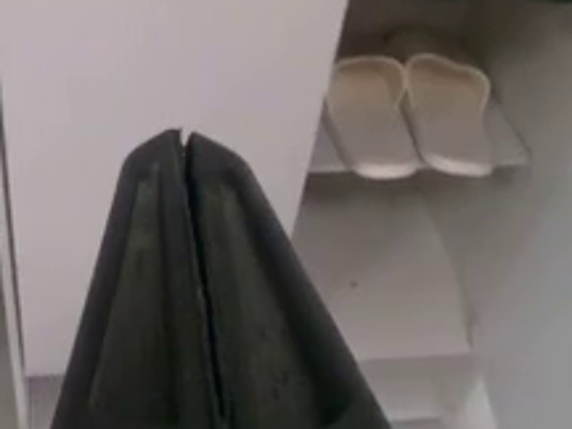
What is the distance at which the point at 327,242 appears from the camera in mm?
932

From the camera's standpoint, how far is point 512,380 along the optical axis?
82.6 cm

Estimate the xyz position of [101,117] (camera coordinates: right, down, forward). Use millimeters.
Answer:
(-126, -66, 579)

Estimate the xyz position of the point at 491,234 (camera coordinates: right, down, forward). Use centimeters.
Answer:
(18.2, 1.8, 84.6)

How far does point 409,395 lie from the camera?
3.006 feet

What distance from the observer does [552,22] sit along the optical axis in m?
0.742

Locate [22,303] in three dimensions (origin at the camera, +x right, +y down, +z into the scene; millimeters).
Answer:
(-218, 74, 690)

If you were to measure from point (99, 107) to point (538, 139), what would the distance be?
1.245 feet

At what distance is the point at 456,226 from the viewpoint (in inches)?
36.08

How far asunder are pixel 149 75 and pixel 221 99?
0.179 feet

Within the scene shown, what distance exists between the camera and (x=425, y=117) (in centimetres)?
77.8

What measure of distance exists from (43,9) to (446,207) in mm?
538

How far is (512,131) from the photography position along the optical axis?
0.800m

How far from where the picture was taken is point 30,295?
68.7 cm

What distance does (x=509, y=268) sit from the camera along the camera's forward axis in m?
0.808

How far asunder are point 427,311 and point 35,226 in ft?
1.388
